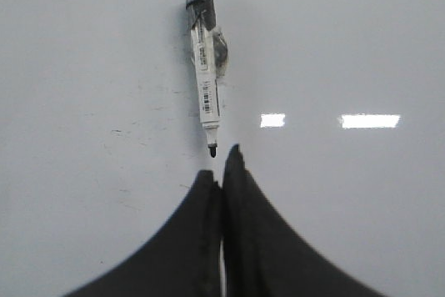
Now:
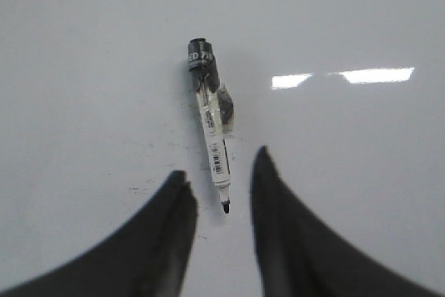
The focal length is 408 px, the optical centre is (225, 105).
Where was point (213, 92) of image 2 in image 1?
[209, 30]
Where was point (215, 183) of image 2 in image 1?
[203, 123]
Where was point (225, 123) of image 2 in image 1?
[218, 65]
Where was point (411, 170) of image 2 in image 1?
[405, 130]
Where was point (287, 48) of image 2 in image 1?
[286, 0]
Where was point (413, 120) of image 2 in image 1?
[409, 79]
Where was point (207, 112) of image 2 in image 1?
[201, 49]
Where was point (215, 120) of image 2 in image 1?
[208, 58]
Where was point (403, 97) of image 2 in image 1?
[399, 55]
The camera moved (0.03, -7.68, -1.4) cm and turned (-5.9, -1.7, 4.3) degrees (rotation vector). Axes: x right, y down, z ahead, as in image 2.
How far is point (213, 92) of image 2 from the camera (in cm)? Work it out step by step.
Same point in image 1: (209, 30)
Lens distortion: small
Corrected for the turn = (209, 30) rotated by (5.9, 1.7, -4.3) degrees = (214, -13)
Shift in y = -13 - 92 = -105 px
Pixels from centre = -13 - 105 = -118 px
Depth = (focal length * move down - pixels from centre * move ahead) / shift = (408 * (-7.68) - (-118) * (-1.4)) / (-105) = (-3133.44 - 165.2) / (-105) = -3298.64 / (-105) = 31.4 cm
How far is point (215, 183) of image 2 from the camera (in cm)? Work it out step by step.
Same point in image 1: (203, 123)
Lens distortion: small
Corrected for the turn = (203, 123) rotated by (5.9, 1.7, -4.3) degrees = (215, 82)
Shift in y = 82 - 183 = -101 px
Pixels from centre = 82 - 105 = -23 px
Depth = (focal length * move down - pixels from centre * move ahead) / shift = (408 * (-7.68) - (-23) * (-1.4)) / (-101) = (-3133.44 - 32.2) / (-101) = -3165.64 / (-101) = 31.3 cm
